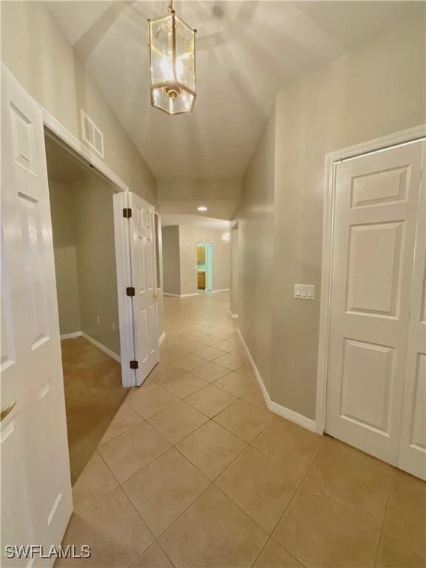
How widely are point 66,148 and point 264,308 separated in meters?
2.02

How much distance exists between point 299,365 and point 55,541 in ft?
5.72

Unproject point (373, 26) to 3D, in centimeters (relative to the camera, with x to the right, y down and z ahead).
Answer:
(94, -150, 130)

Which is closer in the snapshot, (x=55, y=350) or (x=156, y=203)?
(x=55, y=350)

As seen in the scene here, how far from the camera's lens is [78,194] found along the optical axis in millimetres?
3719

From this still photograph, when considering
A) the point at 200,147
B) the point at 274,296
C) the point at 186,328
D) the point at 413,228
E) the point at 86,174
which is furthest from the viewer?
the point at 186,328

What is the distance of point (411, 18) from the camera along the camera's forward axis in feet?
4.09

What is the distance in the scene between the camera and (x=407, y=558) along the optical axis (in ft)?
3.43

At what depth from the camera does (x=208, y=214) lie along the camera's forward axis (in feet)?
16.4

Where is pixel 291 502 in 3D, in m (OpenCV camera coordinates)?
(0.45, 1.26, 1.28)

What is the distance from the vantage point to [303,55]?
4.87 feet

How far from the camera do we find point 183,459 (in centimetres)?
157

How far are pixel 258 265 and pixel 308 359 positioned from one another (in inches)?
44.6

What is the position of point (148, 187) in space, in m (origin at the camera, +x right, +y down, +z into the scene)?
(-0.91, -1.36, 3.15)

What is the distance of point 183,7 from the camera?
116 cm

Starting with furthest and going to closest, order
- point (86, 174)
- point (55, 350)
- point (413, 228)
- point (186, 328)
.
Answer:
point (186, 328) > point (86, 174) > point (413, 228) > point (55, 350)

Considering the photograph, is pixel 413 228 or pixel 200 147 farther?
pixel 200 147

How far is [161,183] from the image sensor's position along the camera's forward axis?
143 inches

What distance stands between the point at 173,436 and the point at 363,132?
2572 millimetres

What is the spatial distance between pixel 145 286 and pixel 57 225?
2474 millimetres

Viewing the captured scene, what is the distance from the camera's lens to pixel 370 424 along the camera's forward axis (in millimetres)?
1585

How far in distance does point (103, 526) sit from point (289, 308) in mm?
1766

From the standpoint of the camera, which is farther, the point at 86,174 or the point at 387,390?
the point at 86,174
